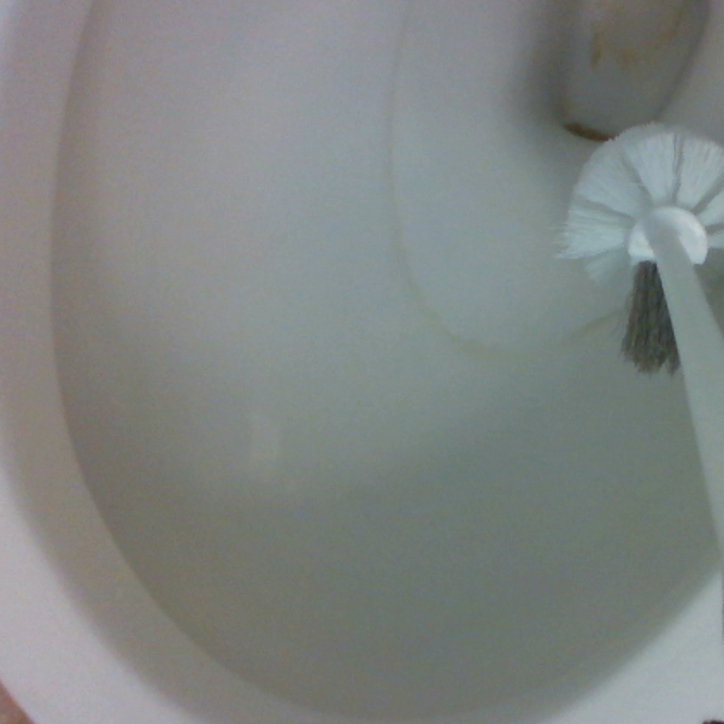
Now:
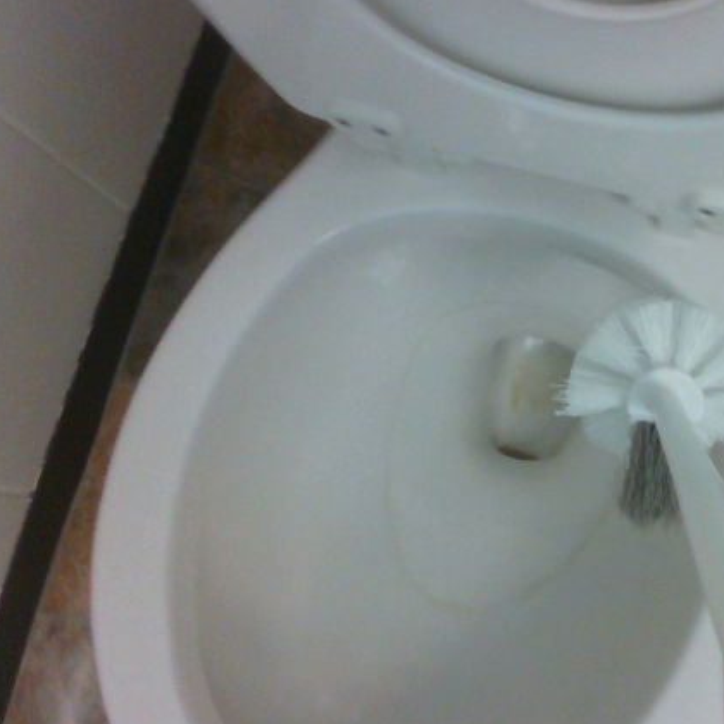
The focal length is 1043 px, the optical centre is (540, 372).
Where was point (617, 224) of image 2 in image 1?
out of view
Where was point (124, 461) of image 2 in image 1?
out of view
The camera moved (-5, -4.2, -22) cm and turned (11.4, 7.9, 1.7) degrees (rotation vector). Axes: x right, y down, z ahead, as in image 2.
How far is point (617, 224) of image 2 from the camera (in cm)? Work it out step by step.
Match in image 1: out of view, so can't triangulate
Depth by eye ≈ 52.0 cm
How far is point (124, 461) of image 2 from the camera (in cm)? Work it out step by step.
Match in image 1: out of view, so can't triangulate
Depth by eye ≈ 50.6 cm
